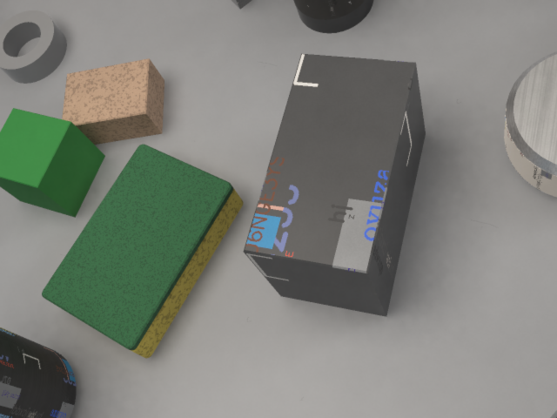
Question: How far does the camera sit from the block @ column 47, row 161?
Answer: Approx. 45.0 cm

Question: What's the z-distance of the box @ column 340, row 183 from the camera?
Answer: Approx. 35.8 cm

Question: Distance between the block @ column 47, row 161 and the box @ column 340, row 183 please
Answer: Approx. 19.9 cm

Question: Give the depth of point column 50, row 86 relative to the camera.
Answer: Approx. 54.0 cm

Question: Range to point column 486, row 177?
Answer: Approx. 42.4 cm

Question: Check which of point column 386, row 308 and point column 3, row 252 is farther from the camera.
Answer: Point column 3, row 252

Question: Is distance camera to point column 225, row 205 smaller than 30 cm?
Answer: No

